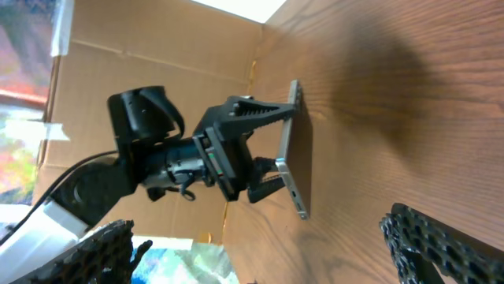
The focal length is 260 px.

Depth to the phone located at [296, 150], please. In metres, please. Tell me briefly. 0.246 m from the camera.
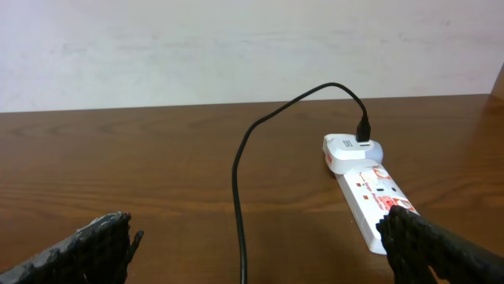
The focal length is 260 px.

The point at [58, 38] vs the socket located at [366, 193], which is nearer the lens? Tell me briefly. Going with the socket located at [366, 193].
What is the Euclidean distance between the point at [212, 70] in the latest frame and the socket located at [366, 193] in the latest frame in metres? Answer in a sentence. That's roughly 0.424 m.
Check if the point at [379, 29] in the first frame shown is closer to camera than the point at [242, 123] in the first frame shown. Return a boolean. false
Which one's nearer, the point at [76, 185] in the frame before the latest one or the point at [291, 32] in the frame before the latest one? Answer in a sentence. It looks like the point at [76, 185] in the frame before the latest one is nearer.
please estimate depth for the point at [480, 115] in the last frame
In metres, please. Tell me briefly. 0.505 m or so.
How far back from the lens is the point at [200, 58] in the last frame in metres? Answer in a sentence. I'd estimate 0.572 m.
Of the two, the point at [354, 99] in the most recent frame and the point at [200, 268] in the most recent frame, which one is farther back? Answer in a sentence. That would be the point at [354, 99] in the most recent frame.
